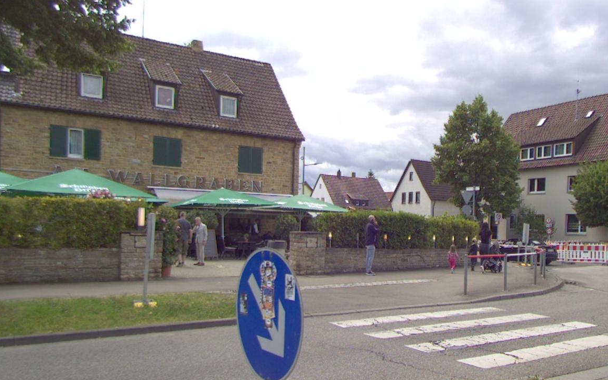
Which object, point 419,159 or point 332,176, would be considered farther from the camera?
point 332,176

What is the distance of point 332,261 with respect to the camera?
55.0 feet

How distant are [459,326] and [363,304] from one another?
2413 mm

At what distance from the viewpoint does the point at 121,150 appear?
2696 cm

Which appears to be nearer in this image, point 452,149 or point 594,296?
point 594,296

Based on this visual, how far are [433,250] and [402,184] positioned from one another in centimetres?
4104

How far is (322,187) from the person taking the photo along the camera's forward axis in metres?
76.6

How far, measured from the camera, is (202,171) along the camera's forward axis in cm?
2865

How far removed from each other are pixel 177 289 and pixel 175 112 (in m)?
18.3

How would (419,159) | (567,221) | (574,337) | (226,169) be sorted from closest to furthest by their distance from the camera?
1. (574,337)
2. (226,169)
3. (567,221)
4. (419,159)

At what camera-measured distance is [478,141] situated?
36.7 metres

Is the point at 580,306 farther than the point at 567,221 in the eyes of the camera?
No

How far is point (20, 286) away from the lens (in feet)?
38.3

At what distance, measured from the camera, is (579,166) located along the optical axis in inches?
1500

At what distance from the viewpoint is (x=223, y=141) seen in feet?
95.9

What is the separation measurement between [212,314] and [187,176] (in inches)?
798

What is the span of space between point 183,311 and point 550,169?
3855 centimetres

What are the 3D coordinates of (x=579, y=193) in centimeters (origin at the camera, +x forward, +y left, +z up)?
(3282, -1841, -14)

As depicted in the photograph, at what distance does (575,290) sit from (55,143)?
76.0 ft

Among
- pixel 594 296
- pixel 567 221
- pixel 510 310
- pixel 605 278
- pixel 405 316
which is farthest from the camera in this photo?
pixel 567 221

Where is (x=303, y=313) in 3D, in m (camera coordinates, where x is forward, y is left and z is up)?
(9.08, -0.01, -2.10)

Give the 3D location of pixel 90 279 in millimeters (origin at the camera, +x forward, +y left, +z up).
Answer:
(13088, 5135, -2106)

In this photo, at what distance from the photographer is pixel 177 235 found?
18.0 metres
